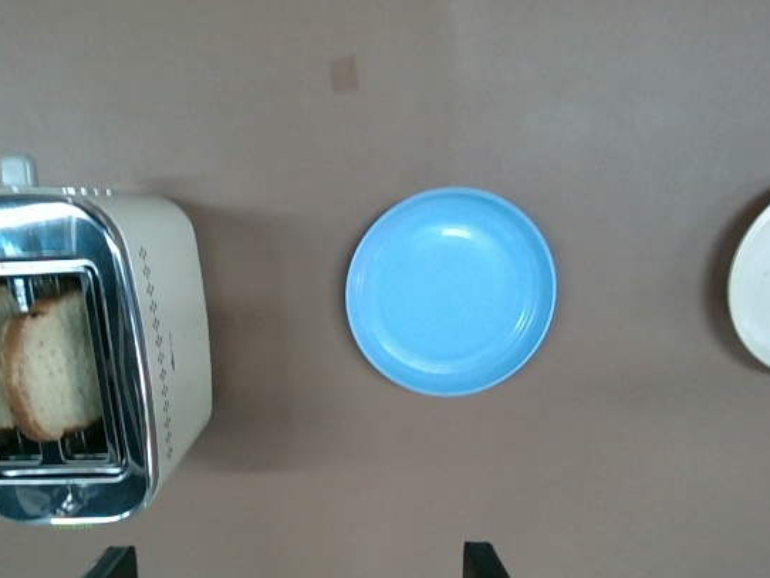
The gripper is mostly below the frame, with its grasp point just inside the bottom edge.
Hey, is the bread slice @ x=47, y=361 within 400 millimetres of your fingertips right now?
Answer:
yep
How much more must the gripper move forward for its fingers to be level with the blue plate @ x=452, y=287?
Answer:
Approx. 382 millimetres.
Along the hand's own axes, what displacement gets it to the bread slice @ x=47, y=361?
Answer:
Move 188 millimetres left, 34 millimetres up and 212 millimetres forward.
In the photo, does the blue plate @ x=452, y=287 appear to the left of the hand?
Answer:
nope
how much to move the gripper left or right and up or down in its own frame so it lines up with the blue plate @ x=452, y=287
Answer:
The sideways and vertical offset from the gripper's axis to the blue plate @ x=452, y=287 is 121 millimetres right and 87 millimetres up.
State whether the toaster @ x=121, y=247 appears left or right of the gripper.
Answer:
Left for the toaster @ x=121, y=247.
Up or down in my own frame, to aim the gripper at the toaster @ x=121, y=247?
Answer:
For pointing at the toaster @ x=121, y=247, the required vertical shift in gripper coordinates is up.
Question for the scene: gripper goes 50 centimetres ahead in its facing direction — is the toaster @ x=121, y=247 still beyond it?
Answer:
nope
